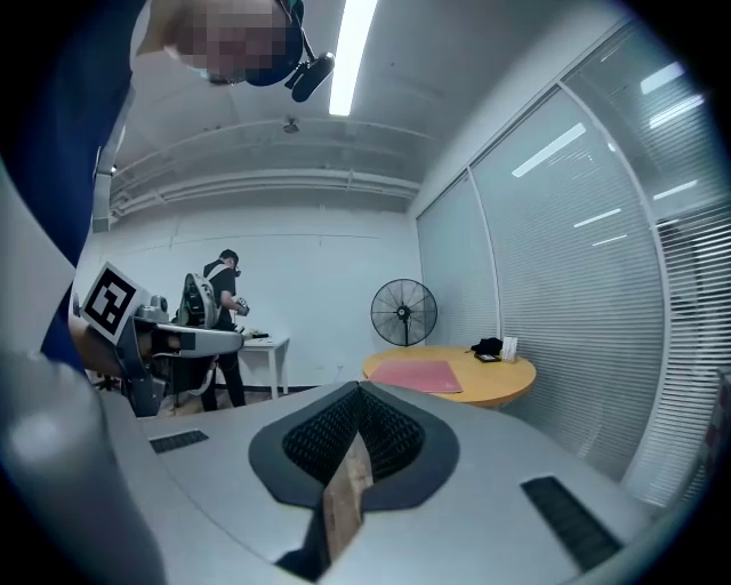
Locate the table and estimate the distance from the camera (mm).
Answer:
(504,385), 503 mm

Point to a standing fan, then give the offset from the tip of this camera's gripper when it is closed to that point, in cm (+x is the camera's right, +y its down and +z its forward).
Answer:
(403, 312), offset (45.9, 10.8, 179.4)

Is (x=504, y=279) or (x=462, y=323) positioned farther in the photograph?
(x=462, y=323)

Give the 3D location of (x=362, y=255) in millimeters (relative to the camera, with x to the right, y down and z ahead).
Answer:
(-12, -572, 2254)

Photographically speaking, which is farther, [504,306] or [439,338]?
[439,338]

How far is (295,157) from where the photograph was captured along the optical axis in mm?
2029

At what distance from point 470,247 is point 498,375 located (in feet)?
3.741

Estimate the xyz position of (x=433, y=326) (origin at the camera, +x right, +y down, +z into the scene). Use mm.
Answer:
(751, 301, 1760)

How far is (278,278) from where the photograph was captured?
6.638 feet

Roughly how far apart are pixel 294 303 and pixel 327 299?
0.411 meters

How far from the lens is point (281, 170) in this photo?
1605 mm

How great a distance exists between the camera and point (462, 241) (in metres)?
1.440

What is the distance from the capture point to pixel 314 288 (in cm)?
209.4

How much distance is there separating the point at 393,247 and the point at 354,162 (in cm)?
142.9

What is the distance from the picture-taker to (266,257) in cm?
201.8

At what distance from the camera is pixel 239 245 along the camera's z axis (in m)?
1.960

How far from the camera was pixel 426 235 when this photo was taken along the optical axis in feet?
6.546

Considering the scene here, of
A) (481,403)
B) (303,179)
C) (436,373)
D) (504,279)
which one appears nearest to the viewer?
(481,403)

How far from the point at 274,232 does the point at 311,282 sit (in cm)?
86.7
